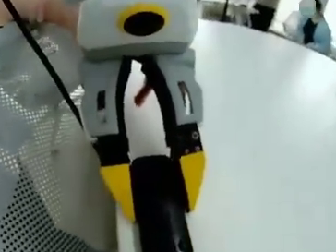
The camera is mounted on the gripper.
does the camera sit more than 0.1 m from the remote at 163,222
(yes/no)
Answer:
yes
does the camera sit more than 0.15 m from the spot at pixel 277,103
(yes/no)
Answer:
yes
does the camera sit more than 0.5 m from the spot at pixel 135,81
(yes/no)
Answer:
no
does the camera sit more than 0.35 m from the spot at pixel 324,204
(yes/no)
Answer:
no
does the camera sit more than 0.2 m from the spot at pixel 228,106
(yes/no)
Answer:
yes
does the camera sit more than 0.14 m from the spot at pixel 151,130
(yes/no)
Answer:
yes
